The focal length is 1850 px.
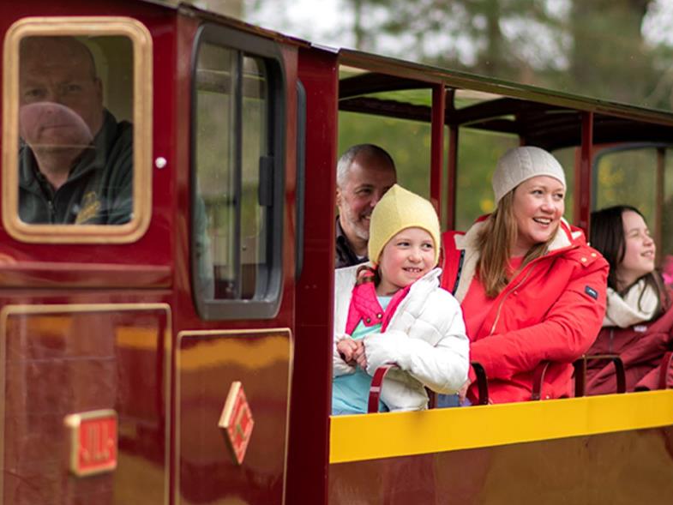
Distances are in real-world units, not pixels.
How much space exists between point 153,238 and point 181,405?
0.48 metres

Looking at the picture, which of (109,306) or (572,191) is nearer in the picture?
(109,306)

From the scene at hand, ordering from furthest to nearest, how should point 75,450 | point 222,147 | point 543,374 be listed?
1. point 543,374
2. point 222,147
3. point 75,450

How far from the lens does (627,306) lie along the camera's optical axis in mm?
9012

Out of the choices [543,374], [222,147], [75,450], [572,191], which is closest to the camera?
[75,450]

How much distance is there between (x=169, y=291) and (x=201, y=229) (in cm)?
31

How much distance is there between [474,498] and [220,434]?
6.36ft

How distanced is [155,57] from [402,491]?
86.1 inches

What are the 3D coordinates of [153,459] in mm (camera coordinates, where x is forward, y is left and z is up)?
(5071, 502, -568)

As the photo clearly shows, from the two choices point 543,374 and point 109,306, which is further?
point 543,374

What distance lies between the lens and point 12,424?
14.5ft

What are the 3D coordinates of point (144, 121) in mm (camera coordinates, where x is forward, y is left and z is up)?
(5201, 540, 369)

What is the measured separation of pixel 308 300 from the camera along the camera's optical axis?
247 inches

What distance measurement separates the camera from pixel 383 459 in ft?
21.6

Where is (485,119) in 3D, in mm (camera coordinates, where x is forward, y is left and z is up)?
(9010, -726, 647)

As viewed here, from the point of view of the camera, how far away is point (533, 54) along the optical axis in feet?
74.7

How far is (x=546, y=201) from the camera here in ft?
25.2

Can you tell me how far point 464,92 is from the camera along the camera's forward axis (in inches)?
305

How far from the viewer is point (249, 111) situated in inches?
228

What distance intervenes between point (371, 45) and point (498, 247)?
15.3 m

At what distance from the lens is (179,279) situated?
17.2ft

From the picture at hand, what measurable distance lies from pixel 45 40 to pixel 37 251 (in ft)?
1.97

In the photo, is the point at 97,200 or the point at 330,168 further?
the point at 330,168
